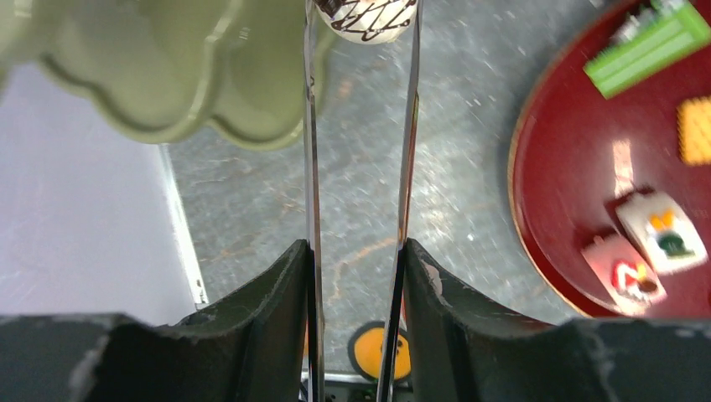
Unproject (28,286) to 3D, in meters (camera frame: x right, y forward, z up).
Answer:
(-0.367, 0.396, -0.093)

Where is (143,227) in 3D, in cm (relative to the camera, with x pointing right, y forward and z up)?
(-31.6, 52.4, -3.7)

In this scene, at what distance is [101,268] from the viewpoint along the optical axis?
465 mm

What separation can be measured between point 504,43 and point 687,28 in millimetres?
123

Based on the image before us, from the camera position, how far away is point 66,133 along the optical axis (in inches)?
17.49

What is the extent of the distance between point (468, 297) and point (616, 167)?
297 mm

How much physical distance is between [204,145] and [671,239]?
476 mm

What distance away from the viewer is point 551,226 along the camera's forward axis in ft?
1.10

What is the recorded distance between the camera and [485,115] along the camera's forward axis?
338 mm

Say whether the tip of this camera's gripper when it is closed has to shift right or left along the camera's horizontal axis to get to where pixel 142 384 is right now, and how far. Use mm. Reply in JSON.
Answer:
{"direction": "left", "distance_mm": 20}

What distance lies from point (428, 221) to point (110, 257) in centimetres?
41.9

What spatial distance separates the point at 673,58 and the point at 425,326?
299 mm

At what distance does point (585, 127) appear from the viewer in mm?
308

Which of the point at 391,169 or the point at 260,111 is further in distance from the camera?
the point at 260,111

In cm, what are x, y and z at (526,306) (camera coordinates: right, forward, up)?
(16.5, 36.1, -10.5)

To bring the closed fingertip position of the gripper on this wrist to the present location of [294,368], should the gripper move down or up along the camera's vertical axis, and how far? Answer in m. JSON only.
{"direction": "down", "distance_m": 0.026}

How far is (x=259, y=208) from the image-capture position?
0.45 meters

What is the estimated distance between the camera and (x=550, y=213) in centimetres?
33.2

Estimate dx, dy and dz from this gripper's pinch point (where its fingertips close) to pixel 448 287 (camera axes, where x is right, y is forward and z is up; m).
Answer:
(0.024, -0.057, -0.003)

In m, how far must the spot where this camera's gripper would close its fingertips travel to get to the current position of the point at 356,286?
0.29

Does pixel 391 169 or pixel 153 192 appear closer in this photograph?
pixel 391 169

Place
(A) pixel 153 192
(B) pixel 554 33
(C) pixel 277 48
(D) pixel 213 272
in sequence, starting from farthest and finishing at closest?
(A) pixel 153 192 > (D) pixel 213 272 > (C) pixel 277 48 > (B) pixel 554 33

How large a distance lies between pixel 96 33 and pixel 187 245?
29.4 cm

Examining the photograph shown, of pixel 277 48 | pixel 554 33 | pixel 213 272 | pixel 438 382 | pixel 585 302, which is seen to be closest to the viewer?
pixel 438 382

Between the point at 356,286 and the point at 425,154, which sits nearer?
the point at 425,154

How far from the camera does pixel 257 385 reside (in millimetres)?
64

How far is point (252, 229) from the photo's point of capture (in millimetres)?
459
